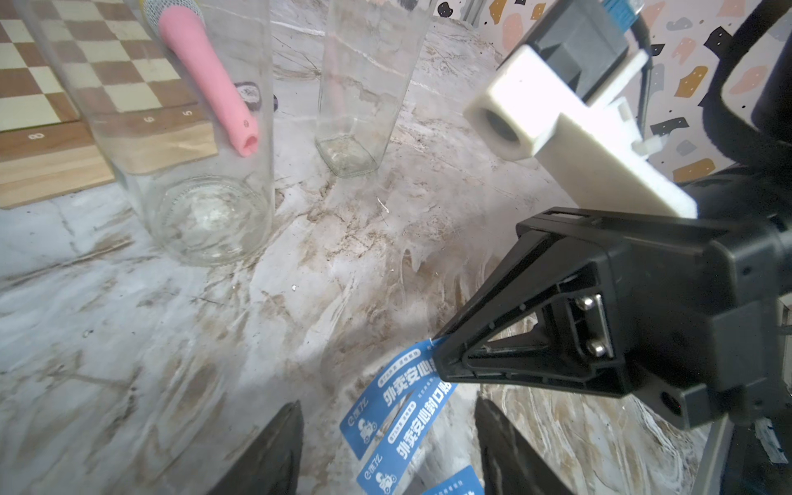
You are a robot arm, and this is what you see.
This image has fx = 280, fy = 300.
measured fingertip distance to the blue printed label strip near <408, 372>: 0.04 m
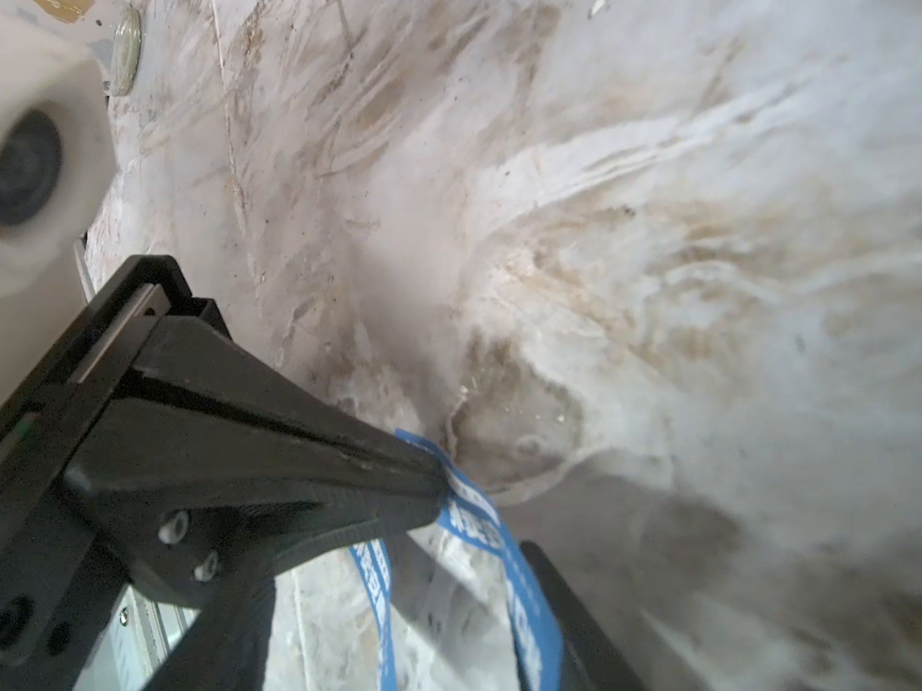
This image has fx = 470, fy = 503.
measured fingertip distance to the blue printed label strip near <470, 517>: 0.03 m
